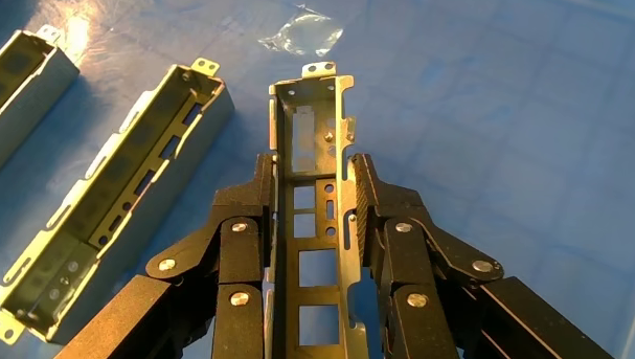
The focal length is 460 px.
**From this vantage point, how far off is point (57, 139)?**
Approx. 26.7 cm.

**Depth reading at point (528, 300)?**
Approx. 9.0 cm.

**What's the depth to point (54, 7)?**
Approx. 31.8 cm.

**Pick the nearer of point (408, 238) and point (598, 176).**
Point (408, 238).

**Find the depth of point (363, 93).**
Approx. 26.8 cm.

